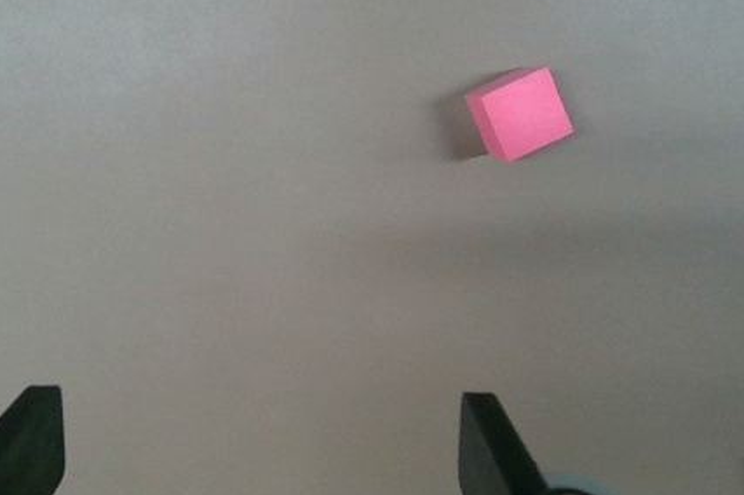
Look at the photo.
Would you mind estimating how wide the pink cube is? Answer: About 6.9 cm
